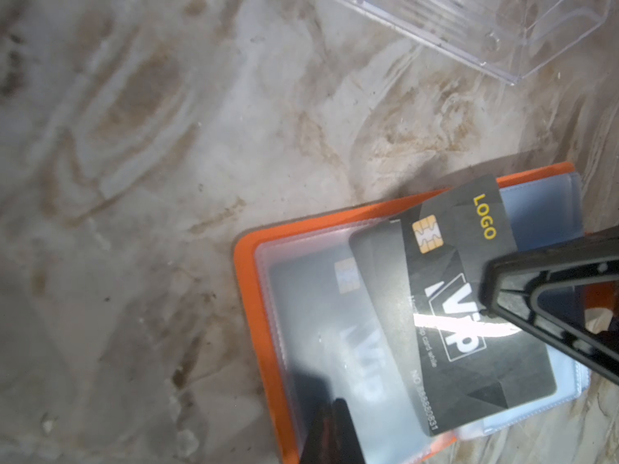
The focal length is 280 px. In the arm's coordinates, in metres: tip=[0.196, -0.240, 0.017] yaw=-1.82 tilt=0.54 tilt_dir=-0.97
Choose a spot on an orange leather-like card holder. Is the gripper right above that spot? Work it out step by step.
Orange leather-like card holder: at (256, 342)
Going straight down, the gripper lands at: (317, 403)
Gap right in the picture ~ -0.022 m
Gap up in the picture ~ 0.025 m
Picture right, in the arm's axes = (cos(yaw), sin(yaw)) = (cos(-1.82), sin(-1.82)) = (-0.247, -0.969)
Picture up, in the arm's axes = (-sin(yaw), cos(yaw)) = (0.969, -0.247)
Move = gap right * picture right + gap up * picture up = -0.022 * (-0.247, -0.969) + 0.025 * (0.969, -0.247) = (0.030, 0.015) m
Target = tip + move = (0.196, -0.240) + (0.030, 0.015) = (0.226, -0.225) m
Distance to move = sqrt(0.030**2 + 0.015**2) = 0.034 m
Lined up (within 0.02 m)? 0.034 >= 0.02, so no
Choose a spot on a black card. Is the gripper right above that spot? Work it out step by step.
Black card: at (325, 342)
Going straight down, the gripper lands at: (317, 403)
Gap right in the picture ~ 0.001 m
Gap up in the picture ~ 0.023 m
Picture right, in the arm's axes = (cos(yaw), sin(yaw)) = (cos(-1.82), sin(-1.82)) = (-0.247, -0.969)
Picture up, in the arm's axes = (-sin(yaw), cos(yaw)) = (0.969, -0.247)
Move = gap right * picture right + gap up * picture up = 0.001 * (-0.247, -0.969) + 0.023 * (0.969, -0.247) = (0.022, -0.007) m
Target = tip + move = (0.196, -0.240) + (0.022, -0.007) = (0.218, -0.247) m
Distance to move = sqrt(0.022**2 + (-0.007)**2) = 0.023 m
Lined up (within 0.02 m)? 0.023 >= 0.02, so no
